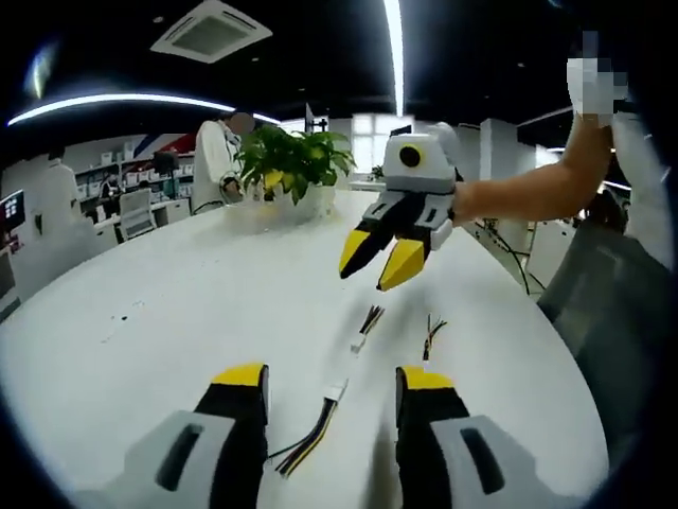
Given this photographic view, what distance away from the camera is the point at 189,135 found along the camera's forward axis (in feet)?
14.293

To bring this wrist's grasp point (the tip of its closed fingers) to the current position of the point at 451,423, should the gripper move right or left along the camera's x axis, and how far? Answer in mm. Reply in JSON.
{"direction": "right", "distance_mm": 43}

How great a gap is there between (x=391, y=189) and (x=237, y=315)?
9.22 inches

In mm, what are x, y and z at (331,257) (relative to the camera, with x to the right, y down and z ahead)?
(-9, -13, 419)

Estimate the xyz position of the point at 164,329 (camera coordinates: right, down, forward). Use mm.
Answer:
(-207, 79, 203)

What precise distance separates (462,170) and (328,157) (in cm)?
556.8

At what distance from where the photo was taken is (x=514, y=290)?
289 millimetres

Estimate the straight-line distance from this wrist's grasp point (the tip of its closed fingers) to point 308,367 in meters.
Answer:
0.070

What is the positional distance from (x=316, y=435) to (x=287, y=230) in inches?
21.00

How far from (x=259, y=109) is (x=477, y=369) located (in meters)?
6.107

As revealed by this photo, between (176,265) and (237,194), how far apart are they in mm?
965

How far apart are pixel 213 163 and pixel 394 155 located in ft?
4.230

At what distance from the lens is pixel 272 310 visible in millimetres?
258

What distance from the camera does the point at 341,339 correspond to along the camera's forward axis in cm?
21.4

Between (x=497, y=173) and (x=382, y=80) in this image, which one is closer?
(x=382, y=80)

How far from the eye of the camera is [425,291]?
0.985 feet

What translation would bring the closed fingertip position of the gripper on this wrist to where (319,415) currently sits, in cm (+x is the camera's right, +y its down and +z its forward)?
(-0.9, 5.8, 1.0)

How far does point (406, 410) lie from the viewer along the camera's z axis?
2.78 inches

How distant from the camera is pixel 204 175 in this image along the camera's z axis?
1121mm

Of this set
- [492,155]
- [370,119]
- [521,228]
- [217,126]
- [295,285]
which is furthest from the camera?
[370,119]

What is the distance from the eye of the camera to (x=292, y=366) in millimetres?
179

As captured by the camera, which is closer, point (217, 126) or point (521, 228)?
point (217, 126)

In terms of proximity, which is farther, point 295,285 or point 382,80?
point 382,80

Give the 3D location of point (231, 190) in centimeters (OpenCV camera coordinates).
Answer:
(-61.9, -43.5, 117.1)

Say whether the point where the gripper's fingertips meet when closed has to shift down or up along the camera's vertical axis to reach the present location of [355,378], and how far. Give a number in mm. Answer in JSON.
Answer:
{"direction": "down", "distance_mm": 44}

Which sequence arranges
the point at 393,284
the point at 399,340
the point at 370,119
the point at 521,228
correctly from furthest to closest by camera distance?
the point at 370,119, the point at 521,228, the point at 399,340, the point at 393,284

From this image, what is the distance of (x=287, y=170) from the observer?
1.839 feet
